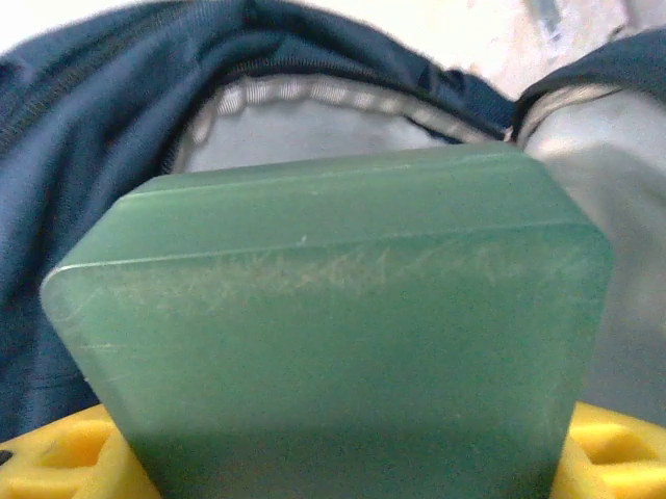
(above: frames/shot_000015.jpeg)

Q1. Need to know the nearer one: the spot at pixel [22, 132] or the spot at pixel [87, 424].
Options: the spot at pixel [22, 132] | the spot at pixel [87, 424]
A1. the spot at pixel [87, 424]

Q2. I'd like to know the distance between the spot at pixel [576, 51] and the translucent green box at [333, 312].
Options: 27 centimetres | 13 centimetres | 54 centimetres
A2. 54 centimetres

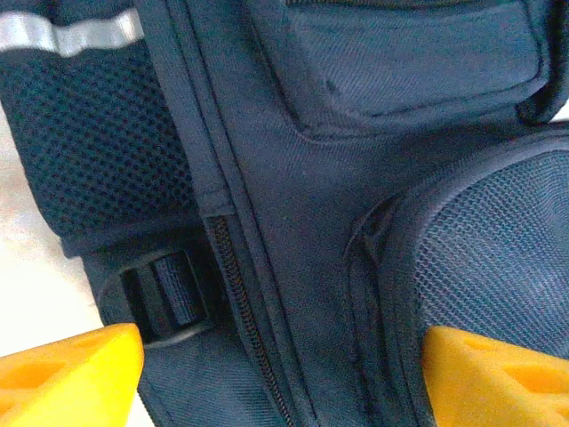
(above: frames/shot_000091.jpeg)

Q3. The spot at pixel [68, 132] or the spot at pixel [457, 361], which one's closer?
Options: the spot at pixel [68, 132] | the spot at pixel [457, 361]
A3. the spot at pixel [457, 361]

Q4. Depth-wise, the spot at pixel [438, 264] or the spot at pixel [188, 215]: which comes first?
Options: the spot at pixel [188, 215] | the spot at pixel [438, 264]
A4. the spot at pixel [438, 264]

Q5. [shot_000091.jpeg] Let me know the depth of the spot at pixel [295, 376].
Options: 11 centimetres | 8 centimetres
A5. 11 centimetres

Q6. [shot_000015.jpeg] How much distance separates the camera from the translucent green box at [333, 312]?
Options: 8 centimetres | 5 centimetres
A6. 5 centimetres

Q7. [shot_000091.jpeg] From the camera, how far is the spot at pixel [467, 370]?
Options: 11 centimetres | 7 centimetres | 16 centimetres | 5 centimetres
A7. 7 centimetres

